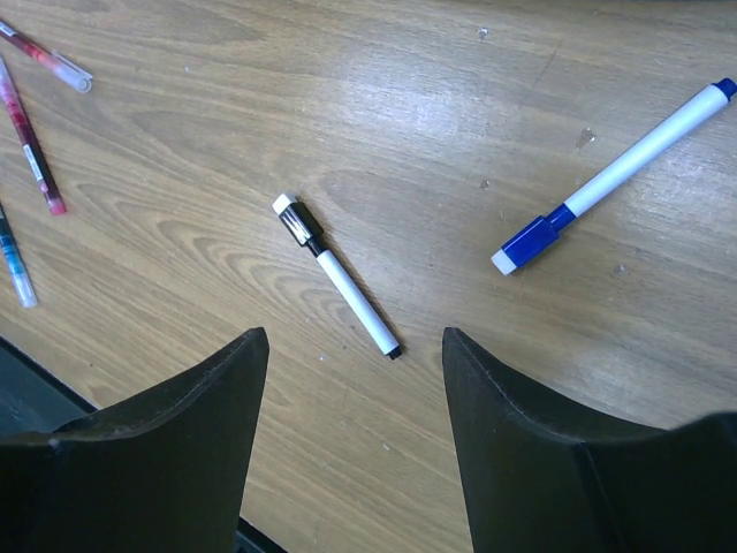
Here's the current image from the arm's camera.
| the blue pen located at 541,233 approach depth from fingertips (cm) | 6 |
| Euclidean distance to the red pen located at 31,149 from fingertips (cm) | 36 |
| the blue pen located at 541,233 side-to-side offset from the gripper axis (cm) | right: 8 |
